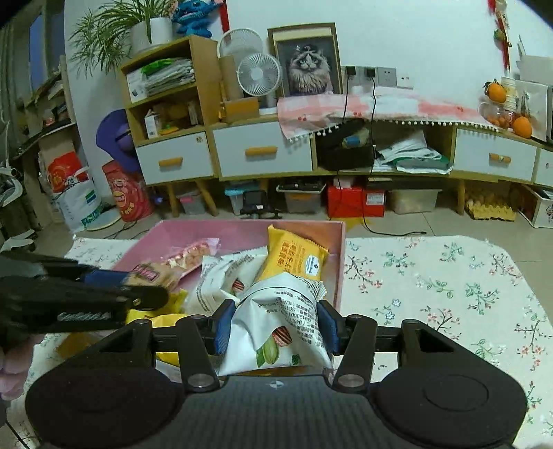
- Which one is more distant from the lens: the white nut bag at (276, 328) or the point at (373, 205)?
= point at (373, 205)
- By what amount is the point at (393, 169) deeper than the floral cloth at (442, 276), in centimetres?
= 57.7
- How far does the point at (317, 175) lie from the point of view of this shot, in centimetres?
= 91.1
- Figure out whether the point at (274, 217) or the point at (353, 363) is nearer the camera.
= point at (353, 363)
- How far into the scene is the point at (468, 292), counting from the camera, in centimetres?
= 21.3
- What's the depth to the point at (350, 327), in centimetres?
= 9.2
